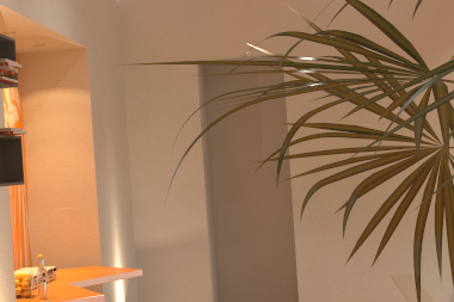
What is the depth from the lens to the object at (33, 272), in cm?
786.3
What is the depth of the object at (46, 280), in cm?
679.1
